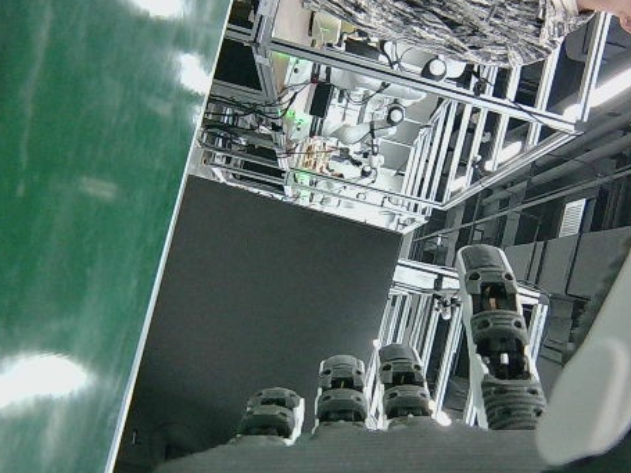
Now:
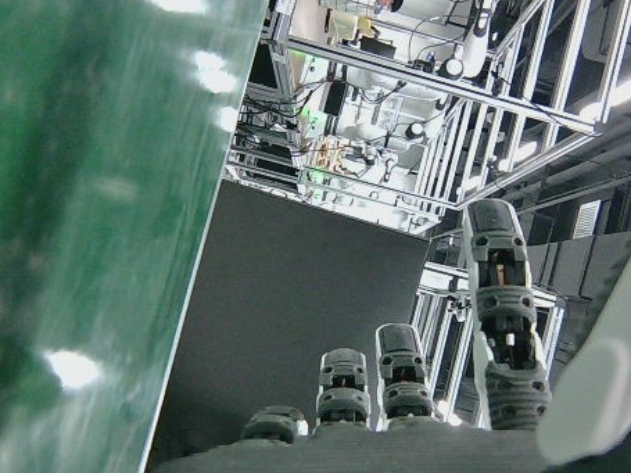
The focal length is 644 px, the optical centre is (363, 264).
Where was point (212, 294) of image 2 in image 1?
[194, 290]
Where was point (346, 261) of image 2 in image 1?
[323, 256]
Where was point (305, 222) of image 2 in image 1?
[286, 220]
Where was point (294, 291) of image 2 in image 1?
[273, 286]
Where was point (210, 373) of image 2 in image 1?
[192, 368]
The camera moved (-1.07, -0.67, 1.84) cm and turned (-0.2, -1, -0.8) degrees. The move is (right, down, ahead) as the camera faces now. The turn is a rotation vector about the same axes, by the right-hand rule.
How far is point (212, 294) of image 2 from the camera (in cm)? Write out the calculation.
Match in image 1: (194, 290)
Lens distortion: small
Corrected for the turn = (194, 290) rotated by (0.2, 1, 0.8) degrees = (206, 285)
Shift in y = 285 - 294 = -9 px, too small to triangulate
Depth by eye: about 58.2 cm
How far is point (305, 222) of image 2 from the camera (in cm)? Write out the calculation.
Match in image 1: (286, 220)
Lens distortion: small
Corrected for the turn = (286, 220) rotated by (0.2, 1, 0.8) degrees = (298, 217)
Shift in x = 298 - 305 = -7 px, too small to triangulate
Depth by eye: about 55.2 cm
